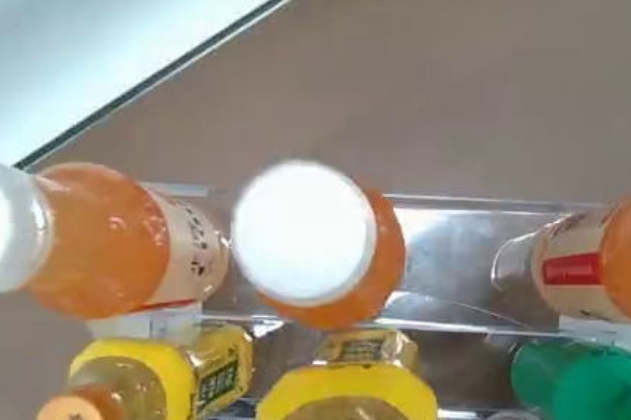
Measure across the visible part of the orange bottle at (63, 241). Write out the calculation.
Physical span ≈ 6.0 cm
Endpoints: (60, 310), (68, 163)
Span in the image = √((68 - 60)² + (310 - 163)²) = 147 px
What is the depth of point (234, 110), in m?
0.531
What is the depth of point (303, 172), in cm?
14.9
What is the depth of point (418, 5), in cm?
52.8
